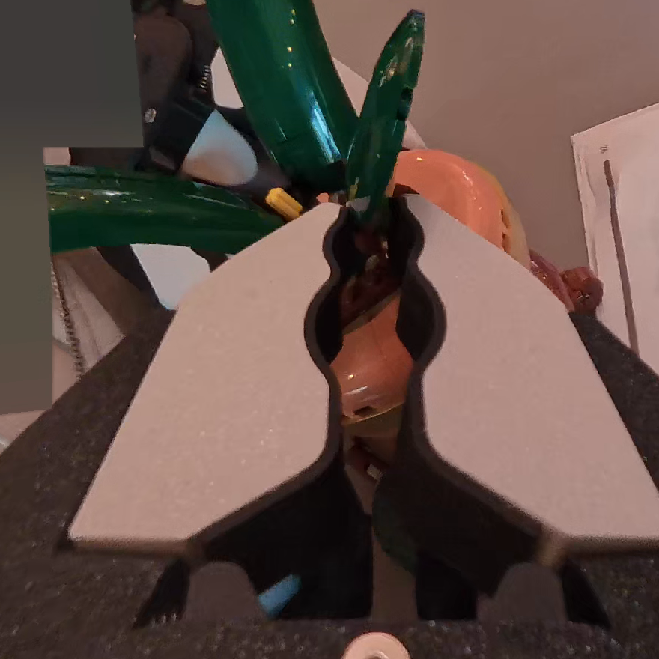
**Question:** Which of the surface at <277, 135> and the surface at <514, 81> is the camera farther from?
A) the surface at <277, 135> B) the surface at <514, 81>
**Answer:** B) the surface at <514, 81>

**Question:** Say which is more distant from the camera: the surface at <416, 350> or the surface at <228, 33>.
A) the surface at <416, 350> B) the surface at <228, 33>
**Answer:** B) the surface at <228, 33>

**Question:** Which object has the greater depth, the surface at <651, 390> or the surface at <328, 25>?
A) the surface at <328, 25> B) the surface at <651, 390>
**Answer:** A) the surface at <328, 25>

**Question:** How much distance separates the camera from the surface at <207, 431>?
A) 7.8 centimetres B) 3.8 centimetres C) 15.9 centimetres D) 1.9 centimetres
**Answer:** A) 7.8 centimetres

